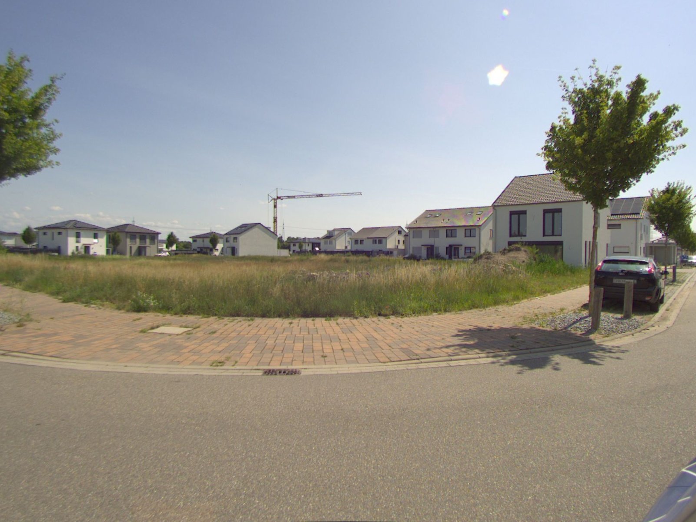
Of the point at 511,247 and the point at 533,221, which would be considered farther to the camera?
the point at 533,221

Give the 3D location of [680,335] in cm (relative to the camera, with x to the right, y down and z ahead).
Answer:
(648, 140, 840)

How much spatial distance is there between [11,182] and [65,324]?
3.52 meters

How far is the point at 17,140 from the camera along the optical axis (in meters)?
9.39

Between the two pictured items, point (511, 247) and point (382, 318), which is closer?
point (382, 318)

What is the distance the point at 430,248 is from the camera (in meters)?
75.1

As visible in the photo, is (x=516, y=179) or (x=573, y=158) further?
(x=516, y=179)

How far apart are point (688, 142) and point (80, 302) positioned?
15442mm

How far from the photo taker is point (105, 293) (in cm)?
1271

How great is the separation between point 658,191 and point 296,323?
26.0 metres

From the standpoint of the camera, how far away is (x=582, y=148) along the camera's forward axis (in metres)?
9.51

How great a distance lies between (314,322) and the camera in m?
9.25

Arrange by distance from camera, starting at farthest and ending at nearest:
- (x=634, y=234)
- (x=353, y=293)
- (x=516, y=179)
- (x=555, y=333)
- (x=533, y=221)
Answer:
(x=634, y=234), (x=516, y=179), (x=533, y=221), (x=353, y=293), (x=555, y=333)

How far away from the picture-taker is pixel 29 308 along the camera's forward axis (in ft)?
37.0

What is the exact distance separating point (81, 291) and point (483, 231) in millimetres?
64041

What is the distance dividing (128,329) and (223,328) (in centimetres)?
185

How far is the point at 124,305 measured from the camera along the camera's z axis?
11009 mm

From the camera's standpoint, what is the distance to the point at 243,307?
10.1 m

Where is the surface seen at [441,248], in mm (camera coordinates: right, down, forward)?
(15968, -2014, 73692)

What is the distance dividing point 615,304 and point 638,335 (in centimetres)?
471

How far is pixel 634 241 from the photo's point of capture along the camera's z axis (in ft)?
182

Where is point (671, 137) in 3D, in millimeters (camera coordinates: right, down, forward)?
(7087, -2611, 9417)

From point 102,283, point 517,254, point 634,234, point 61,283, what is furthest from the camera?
point 634,234
